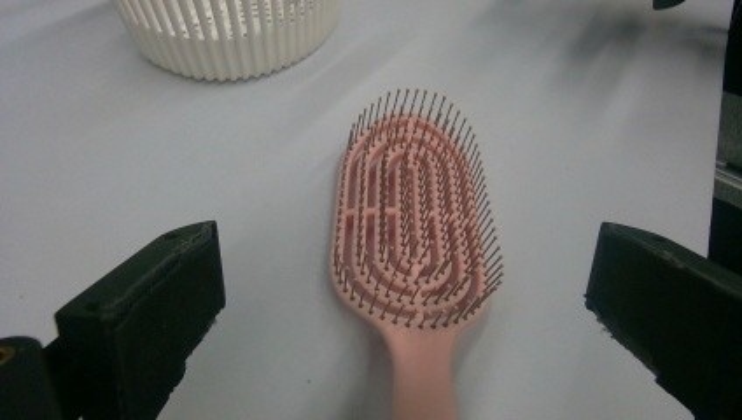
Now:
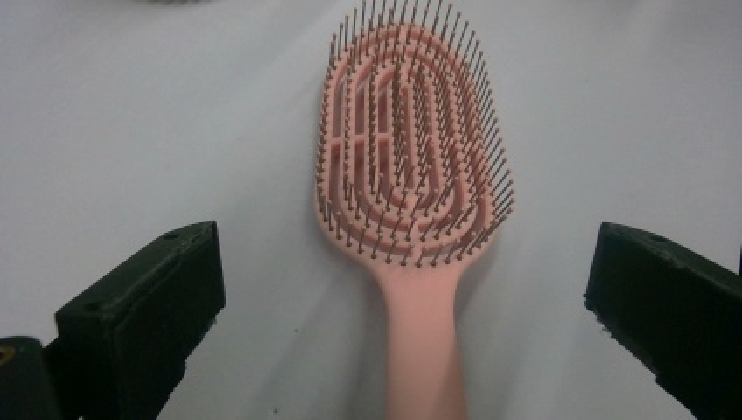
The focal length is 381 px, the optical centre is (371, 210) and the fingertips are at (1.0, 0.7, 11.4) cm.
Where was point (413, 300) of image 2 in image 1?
[415, 356]
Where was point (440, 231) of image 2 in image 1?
[439, 298]
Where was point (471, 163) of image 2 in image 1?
[467, 238]
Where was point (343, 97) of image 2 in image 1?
[358, 173]
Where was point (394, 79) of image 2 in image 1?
[402, 161]
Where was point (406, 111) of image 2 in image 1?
[412, 189]
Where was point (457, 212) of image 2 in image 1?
[454, 282]
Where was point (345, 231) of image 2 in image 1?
[359, 294]
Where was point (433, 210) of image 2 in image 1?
[433, 279]
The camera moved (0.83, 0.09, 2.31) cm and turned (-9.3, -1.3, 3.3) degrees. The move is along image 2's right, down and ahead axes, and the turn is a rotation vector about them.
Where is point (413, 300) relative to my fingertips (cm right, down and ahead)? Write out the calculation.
Same point in image 1: (415, 356)
Lens distortion: small
Without the rotation = (415, 356) rotated by (9.3, 1.3, -3.3) degrees = (428, 286)
Parallax in x = 428 − 413 = 15 px
Pixels from centre = 428 − 371 = 57 px
Depth = (focal length × move right − pixels from centre × move ahead) ÷ parallax = (381 × 0.83 − 57 × 2.31) ÷ 15 = (316.23 − 131.67) ÷ 15 = 184.56 ÷ 15 = 12.3 cm
Right of the camera = (x − centre x) × depth ÷ focal length = (413 − 371) × 12.3 ÷ 381 = 1.4 cm
Down from the camera = (y − centre y) × depth ÷ focal length = (300 − 210) × 12.3 ÷ 381 = 2.9 cm
From the fingertips = (right, down, depth) − fingertips = (1.4, 2.9, 12.3) − (1.0, 0.7, 11.4) = (0.4, 2.2, 0.9) cm
Between the fingers? no
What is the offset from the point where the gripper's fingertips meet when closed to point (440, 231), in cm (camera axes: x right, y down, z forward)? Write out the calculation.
Same point in image 1: (439, 298)
Lens distortion: small
Without the rotation = (439, 298) rotated by (9.3, 1.3, -3.3) degrees = (449, 231)
Parallax in x = 449 − 440 = 9 px, too small to triangulate
Estimated depth ≈ 13.1 cm
Right of the camera = (x − centre x) × depth ÷ focal length = (440 − 371) × 13.1 ÷ 381 = 2.4 cm
Down from the camera = (y − centre y) × depth ÷ focal length = (231 − 210) × 13.1 ÷ 381 = 0.7 cm
From the fingertips = (right, down, depth) − fingertips = (2.4, 0.7, 13.1) − (1.0, 0.7, 11.4) = (1.4, 0.0, 1.7) cm
Between the fingers? no
